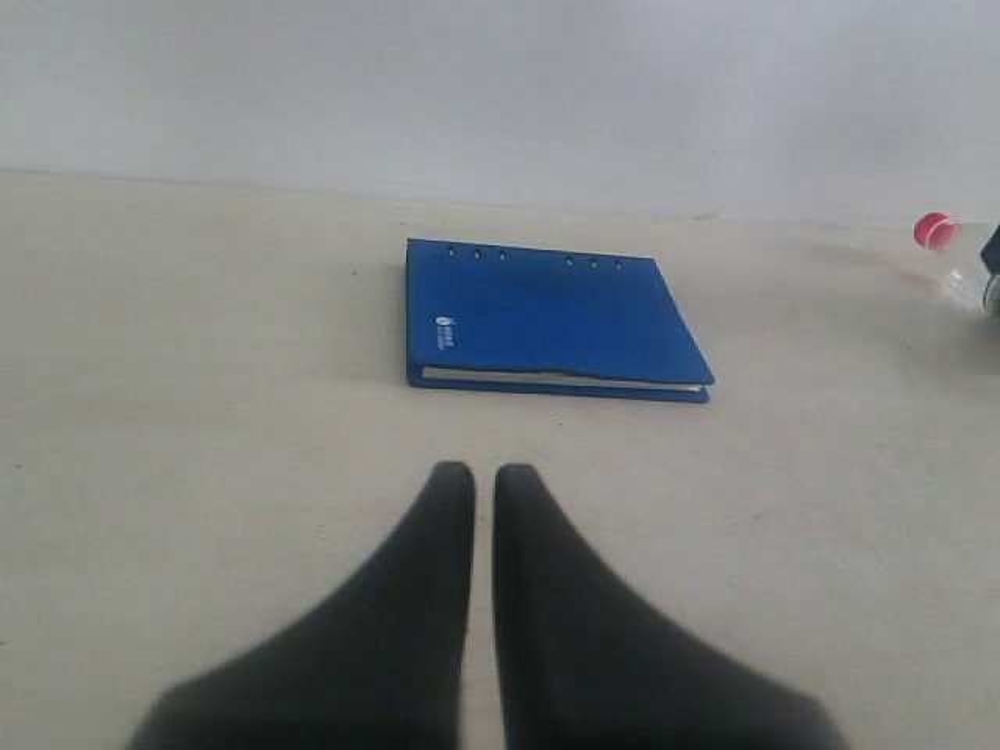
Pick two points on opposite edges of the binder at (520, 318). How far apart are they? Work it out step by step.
Real size ≈ 19.4 cm
Opposite edges: (406, 312), (687, 328)
Size in the image = sqrt((687 - 406)^2 + (328 - 312)^2) = 281 px
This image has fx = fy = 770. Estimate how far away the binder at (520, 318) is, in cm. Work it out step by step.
Distance = focal length * real size / size in the image = 770 * 19.4 / 281 = 53.2 cm
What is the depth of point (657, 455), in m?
0.443
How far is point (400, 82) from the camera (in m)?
0.638
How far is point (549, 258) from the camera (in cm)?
59.3
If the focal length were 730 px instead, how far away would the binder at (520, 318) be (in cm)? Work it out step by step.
Distance = focal length * real size / size in the image = 730 * 19.4 / 281 = 50.4 cm
